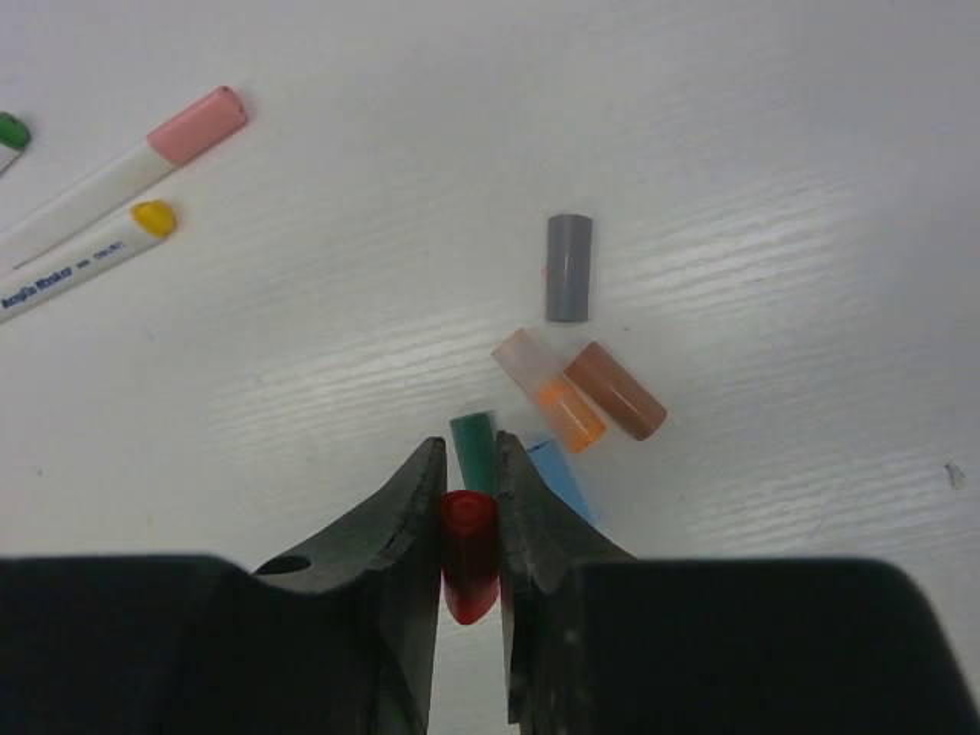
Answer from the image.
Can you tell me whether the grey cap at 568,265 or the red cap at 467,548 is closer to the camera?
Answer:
Comparing the grey cap at 568,265 and the red cap at 467,548, the smaller distance from the camera belongs to the red cap.
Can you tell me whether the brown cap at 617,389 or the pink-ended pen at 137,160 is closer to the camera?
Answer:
Comparing the brown cap at 617,389 and the pink-ended pen at 137,160, the smaller distance from the camera belongs to the brown cap.
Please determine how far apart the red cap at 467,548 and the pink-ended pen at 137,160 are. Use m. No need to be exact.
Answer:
Measured in 3D, the distance from the red cap at 467,548 to the pink-ended pen at 137,160 is 0.17 metres.
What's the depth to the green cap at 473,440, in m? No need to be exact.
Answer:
The estimated depth of the green cap at 473,440 from the camera is 0.18 metres.
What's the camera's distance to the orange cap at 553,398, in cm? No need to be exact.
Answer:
The z-distance from the camera to the orange cap at 553,398 is 18 centimetres.
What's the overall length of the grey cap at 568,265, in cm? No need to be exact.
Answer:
Judging from the image, the grey cap at 568,265 is about 3 centimetres long.
